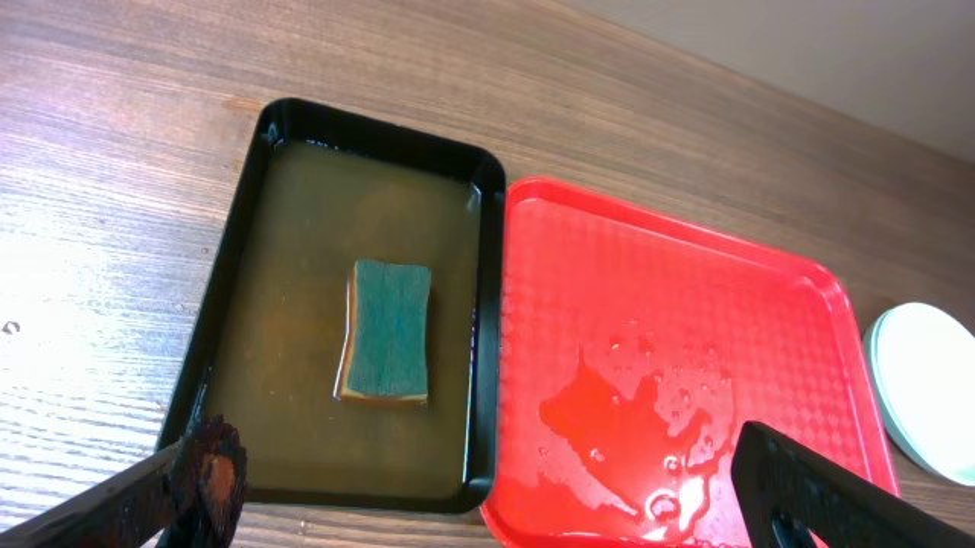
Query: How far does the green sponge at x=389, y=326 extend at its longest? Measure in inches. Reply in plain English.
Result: The longest measurement of the green sponge at x=389, y=326 is around 3.6 inches.
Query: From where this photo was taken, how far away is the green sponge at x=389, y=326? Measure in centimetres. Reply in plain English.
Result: The z-distance from the camera to the green sponge at x=389, y=326 is 32.4 centimetres.
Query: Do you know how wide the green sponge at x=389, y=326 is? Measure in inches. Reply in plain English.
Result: The green sponge at x=389, y=326 has a width of 2.1 inches.
